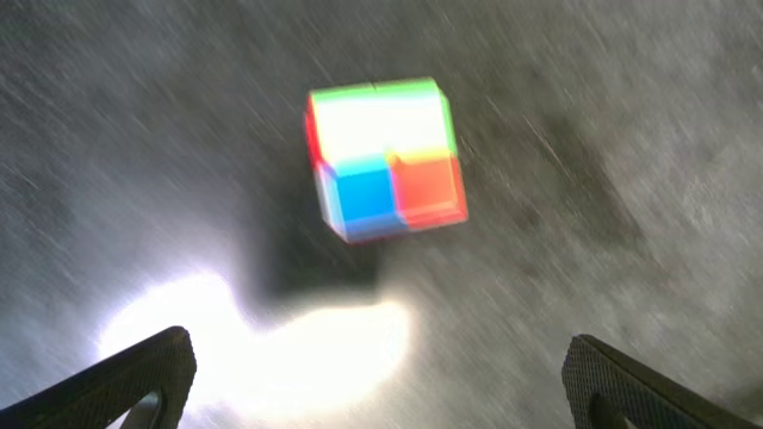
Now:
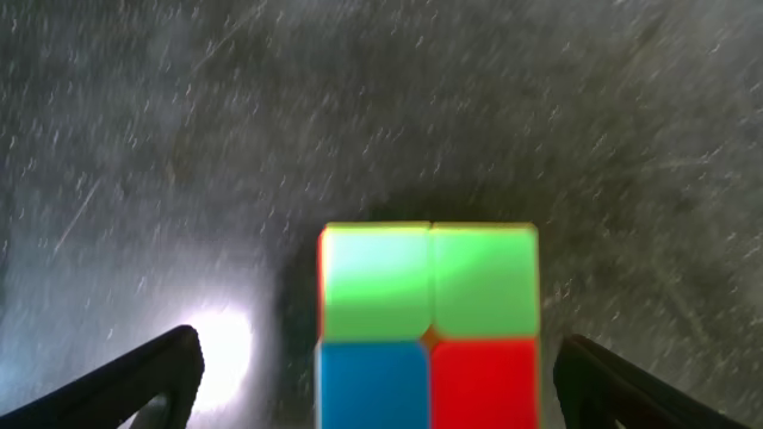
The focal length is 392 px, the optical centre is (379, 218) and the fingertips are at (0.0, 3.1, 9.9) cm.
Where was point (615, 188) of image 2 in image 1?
[491, 67]
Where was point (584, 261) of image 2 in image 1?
[480, 120]
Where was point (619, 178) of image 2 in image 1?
[493, 59]
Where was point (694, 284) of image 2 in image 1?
[548, 126]
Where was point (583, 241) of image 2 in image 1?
[476, 107]
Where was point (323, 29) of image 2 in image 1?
out of view
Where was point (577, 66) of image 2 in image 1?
out of view
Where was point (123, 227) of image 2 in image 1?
[148, 147]
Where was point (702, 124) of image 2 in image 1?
[539, 15]
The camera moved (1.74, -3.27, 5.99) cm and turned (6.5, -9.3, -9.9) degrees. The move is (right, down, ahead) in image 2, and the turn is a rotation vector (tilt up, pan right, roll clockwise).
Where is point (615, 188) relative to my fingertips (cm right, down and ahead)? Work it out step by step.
Match in image 1: (491, 67)
Lens distortion: small
Without the rotation = (491, 67) rotated by (-6.5, 9.3, 9.9) degrees = (580, 135)
Disparity in y = 135 - 188 = -53 px
Pixels from centre = 135 - 218 = -83 px
Depth = (focal length * move down - pixels from centre * move ahead) / disparity = (392 * (-3.27) - (-83) * 5.99) / (-53) = (-1281.84 - (-497.17)) / (-53) = -784.67 / (-53) = 14.8 cm
Right of the camera = (x - centre x) * depth / focal length = (615 - 379) * 14.8 / 392 = 8.9 cm
Down from the camera = (y - centre y) * depth / focal length = (188 - 218) * 14.8 / 392 = -1.1 cm
From the fingertips = (right, down, depth) - fingertips = (8.9, -1.1, 14.8) - (0.0, 3.1, 9.9) = (8.9, -4.2, 4.9) cm
Between the fingers? no
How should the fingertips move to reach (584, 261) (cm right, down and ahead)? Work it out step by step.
Match in image 1: (480, 120)
Lens distortion: small
Without the rotation = (480, 120) rotated by (-6.5, 9.3, 9.9) degrees = (561, 187)
Disparity in y = 187 - 261 = -74 px
Pixels from centre = 187 - 218 = -31 px
Depth = (focal length * move down - pixels from centre * move ahead) / disparity = (392 * (-3.27) - (-31) * 5.99) / (-74) = (-1281.84 - (-185.69)) / (-74) = -1096.15 / (-74) = 14.8 cm
Right of the camera = (x - centre x) * depth / focal length = (584 - 379) * 14.8 / 392 = 7.7 cm
Down from the camera = (y - centre y) * depth / focal length = (261 - 218) * 14.8 / 392 = 1.6 cm
From the fingertips = (right, down, depth) - fingertips = (7.7, 1.6, 14.8) - (0.0, 3.1, 9.9) = (7.7, -1.5, 4.9) cm
Between the fingers? no
